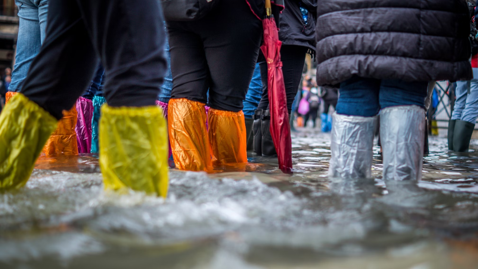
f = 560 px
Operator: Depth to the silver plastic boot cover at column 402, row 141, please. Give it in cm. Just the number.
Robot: 228.2
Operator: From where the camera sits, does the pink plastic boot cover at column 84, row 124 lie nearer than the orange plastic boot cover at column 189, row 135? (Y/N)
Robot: N
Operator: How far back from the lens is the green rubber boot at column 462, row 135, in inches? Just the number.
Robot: 164.9
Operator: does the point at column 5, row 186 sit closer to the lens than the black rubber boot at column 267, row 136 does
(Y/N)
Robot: Y
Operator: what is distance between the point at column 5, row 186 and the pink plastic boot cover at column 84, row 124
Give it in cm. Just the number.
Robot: 132.5
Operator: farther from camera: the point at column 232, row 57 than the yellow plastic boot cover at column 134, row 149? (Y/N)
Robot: Y
